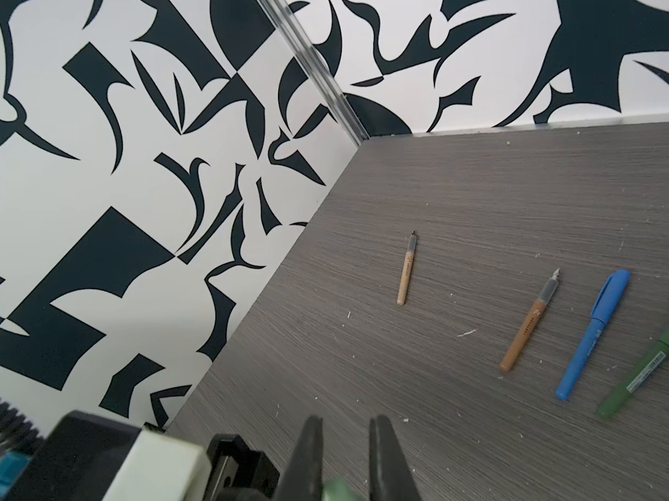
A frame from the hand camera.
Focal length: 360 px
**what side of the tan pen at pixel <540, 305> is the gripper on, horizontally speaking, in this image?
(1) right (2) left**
(2) left

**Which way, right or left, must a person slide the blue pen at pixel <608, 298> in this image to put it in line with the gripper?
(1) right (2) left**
(2) left

